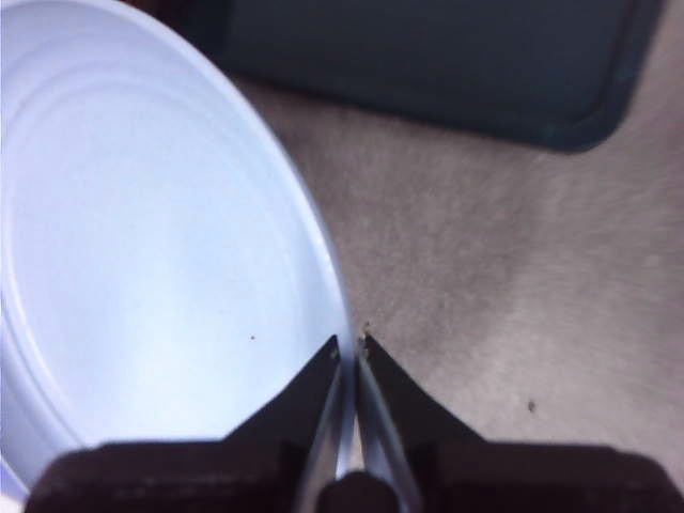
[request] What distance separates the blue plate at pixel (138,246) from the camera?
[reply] Close to 17.4 centimeters.
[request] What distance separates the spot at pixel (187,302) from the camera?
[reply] Close to 17.2 centimeters.
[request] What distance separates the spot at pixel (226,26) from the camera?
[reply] Close to 28.1 centimeters.
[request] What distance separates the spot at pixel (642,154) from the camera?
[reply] Close to 22.7 centimeters.
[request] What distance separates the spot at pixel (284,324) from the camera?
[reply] Close to 15.6 centimeters.
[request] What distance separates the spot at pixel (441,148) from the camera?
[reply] Close to 25.1 centimeters.
